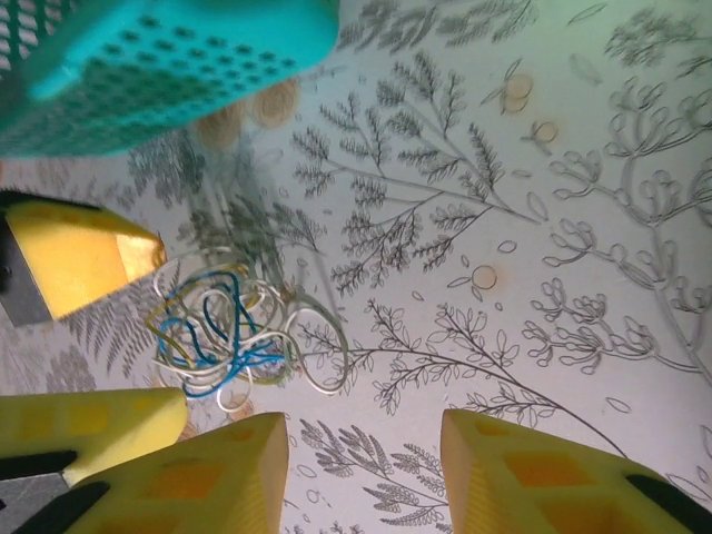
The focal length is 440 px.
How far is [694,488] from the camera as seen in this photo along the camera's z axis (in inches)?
5.00

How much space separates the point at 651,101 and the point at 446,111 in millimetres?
68

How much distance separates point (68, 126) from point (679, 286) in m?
0.239

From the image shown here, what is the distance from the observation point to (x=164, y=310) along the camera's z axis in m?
0.262

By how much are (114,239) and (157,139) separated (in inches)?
4.04

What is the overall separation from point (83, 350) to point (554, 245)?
0.324m

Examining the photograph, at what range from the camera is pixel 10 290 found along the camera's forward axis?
0.191m

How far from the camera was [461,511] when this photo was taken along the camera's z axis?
0.080 m

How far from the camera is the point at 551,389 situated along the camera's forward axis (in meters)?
0.147

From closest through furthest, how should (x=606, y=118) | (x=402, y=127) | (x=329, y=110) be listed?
(x=606, y=118) → (x=402, y=127) → (x=329, y=110)

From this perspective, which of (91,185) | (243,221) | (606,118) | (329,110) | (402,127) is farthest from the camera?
(91,185)

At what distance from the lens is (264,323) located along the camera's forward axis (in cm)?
21.9

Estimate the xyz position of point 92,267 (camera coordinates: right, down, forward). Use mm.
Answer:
(-124, 0, 200)

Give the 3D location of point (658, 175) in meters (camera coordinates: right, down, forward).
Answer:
(0.092, -0.028, 0.133)

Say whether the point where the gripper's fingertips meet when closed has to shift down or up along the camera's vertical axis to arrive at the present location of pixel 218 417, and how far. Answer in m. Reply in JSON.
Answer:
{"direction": "down", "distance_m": 0.047}

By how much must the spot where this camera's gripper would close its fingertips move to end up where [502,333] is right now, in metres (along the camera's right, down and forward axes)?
(0.050, -0.012, 0.063)

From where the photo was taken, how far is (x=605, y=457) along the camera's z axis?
6.9 cm

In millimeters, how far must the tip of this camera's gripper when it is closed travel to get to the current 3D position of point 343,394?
102

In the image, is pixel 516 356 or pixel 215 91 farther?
pixel 215 91

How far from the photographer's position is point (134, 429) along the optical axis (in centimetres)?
12.0

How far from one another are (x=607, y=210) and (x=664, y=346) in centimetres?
4.5

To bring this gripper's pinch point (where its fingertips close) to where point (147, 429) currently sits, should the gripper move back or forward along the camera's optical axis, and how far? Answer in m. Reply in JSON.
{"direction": "forward", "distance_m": 0.031}

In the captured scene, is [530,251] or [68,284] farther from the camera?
[68,284]

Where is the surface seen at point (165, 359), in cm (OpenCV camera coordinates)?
(-11.6, 5.6, 25.9)

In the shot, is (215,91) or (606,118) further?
(215,91)

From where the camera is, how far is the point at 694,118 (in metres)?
0.128

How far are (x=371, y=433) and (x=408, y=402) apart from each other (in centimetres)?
2.4
